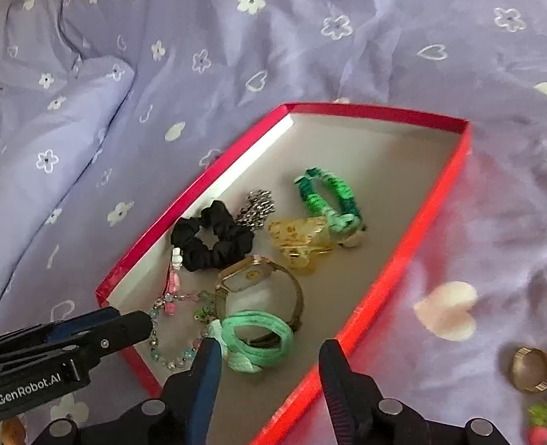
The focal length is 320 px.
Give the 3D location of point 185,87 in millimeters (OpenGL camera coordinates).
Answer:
(-148, 237, -504)

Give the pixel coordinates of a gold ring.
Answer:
(529, 368)

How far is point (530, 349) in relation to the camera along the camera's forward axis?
0.364 ft

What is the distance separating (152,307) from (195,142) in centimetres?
24.1

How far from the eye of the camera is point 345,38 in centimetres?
37.8

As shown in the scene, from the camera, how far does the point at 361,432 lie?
6.6cm

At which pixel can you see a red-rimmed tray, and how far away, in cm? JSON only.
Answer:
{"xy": [381, 219], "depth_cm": 21.1}

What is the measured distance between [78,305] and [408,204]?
0.327 metres

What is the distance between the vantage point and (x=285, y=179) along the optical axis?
0.957 ft

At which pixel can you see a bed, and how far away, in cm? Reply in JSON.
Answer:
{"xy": [311, 13], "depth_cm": 38.8}

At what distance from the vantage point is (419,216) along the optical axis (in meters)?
0.167

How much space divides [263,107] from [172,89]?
0.228 meters

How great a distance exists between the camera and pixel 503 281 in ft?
0.468

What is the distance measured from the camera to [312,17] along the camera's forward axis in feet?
1.278

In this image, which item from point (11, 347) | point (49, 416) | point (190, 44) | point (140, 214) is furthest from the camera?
point (190, 44)

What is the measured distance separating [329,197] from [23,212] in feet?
1.732

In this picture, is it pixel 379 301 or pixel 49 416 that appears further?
pixel 49 416

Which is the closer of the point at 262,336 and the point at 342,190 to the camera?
the point at 262,336

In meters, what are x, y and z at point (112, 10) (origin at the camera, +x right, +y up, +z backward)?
(-0.332, 0.468, -0.506)

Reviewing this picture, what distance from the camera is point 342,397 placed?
80 mm
